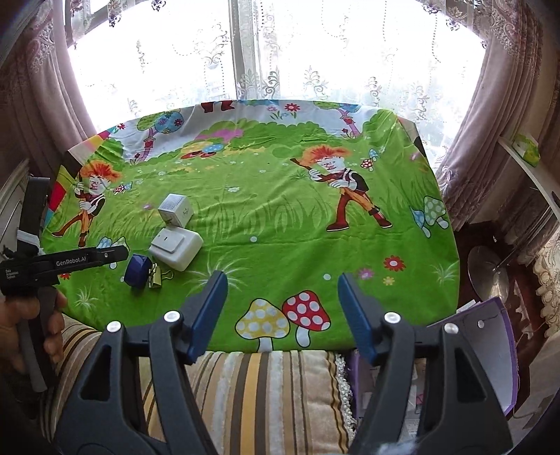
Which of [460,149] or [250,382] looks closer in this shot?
[250,382]

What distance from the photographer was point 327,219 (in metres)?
0.339

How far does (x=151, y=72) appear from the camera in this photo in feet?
1.626

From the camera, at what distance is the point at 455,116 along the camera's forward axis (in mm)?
616

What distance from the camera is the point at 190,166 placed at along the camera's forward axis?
455mm

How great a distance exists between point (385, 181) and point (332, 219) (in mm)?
154

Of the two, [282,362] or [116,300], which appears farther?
[116,300]

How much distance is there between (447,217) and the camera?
0.967ft

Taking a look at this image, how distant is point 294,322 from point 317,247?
0.112m

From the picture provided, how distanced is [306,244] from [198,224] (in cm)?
17.8

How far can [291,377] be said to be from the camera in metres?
0.159

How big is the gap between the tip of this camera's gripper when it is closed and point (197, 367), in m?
0.140

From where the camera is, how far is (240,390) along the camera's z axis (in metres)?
0.138

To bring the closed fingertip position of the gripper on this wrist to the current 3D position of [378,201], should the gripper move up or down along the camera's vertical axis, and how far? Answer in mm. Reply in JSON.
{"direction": "up", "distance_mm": 66}

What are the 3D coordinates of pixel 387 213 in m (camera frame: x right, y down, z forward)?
(0.186, -0.007, 0.352)

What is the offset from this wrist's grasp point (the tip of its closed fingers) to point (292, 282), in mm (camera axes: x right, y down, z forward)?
(11, 47, 142)

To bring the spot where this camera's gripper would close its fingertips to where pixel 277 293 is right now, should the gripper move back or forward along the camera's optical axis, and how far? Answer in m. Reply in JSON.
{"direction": "forward", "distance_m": 0.132}

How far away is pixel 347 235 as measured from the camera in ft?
1.058

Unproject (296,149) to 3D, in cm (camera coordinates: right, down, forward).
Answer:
(3.2, -15.7, 48.5)

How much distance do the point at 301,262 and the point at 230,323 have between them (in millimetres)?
125

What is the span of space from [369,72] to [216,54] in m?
0.501

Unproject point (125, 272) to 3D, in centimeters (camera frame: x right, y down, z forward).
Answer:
(-23.2, 8.1, 24.7)

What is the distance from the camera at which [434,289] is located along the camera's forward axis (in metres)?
0.246

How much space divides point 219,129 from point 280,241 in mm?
413

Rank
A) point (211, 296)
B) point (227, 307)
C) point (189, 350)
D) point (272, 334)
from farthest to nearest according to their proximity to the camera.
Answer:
1. point (227, 307)
2. point (272, 334)
3. point (211, 296)
4. point (189, 350)

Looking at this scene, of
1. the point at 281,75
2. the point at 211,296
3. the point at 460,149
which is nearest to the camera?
the point at 211,296

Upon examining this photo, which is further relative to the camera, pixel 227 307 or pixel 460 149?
pixel 460 149
